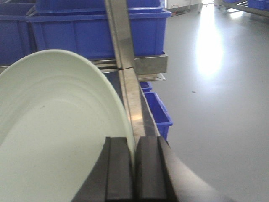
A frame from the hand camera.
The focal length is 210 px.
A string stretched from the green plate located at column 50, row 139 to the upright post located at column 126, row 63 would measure 0.552 m.
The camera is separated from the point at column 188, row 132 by 1.491 m.
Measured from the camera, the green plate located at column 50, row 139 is 0.192 m away.
